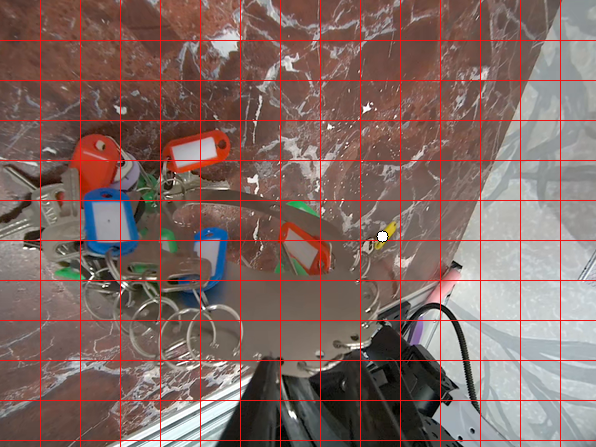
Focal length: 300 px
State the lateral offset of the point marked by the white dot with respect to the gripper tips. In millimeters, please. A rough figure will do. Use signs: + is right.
+107
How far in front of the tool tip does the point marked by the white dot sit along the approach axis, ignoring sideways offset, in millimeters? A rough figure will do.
302
